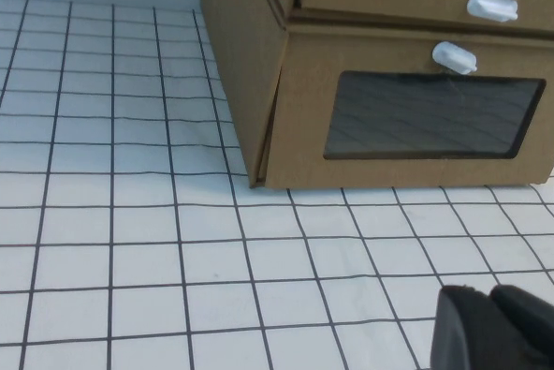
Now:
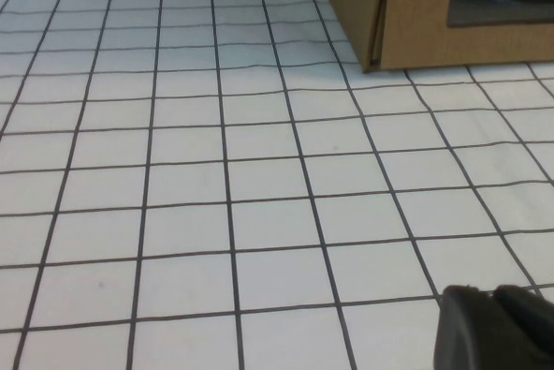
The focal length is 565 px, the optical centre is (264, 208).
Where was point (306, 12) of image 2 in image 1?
[203, 110]
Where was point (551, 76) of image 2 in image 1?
[411, 201]
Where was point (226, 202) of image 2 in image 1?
[107, 338]
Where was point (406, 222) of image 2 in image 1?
[271, 363]
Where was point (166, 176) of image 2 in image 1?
[49, 306]
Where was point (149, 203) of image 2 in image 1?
[29, 340]
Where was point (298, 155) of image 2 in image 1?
[181, 283]
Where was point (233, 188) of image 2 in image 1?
[114, 323]
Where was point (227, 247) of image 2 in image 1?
out of view
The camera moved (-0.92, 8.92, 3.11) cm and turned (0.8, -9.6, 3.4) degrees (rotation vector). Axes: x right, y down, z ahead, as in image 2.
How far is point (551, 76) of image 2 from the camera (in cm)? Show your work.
Same point in image 1: (411, 201)
Lens distortion: small
Without the rotation = (411, 201) rotated by (-0.8, 9.6, -3.4) degrees = (517, 197)
Shift in y = 197 - 76 = 121 px
Pixels from centre = 197 - 208 = -11 px
Depth = (focal length * move down - pixels from centre * move ahead) / shift = (565 * 8.92 - (-11) * 3.11) / 121 = (5039.8 - (-34.21)) / 121 = 5074.01 / 121 = 41.9 cm
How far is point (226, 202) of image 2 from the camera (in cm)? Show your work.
Same point in image 1: (107, 338)
Lens distortion: small
Without the rotation = (107, 338) rotated by (-0.8, 9.6, -3.4) degrees = (213, 348)
Shift in y = 348 - 202 = 146 px
Pixels from centre = 348 - 208 = 140 px
Depth = (focal length * move down - pixels from centre * move ahead) / shift = (565 * 8.92 - 140 * 3.11) / 146 = (5039.8 - 435.4) / 146 = 4604.4 / 146 = 31.5 cm
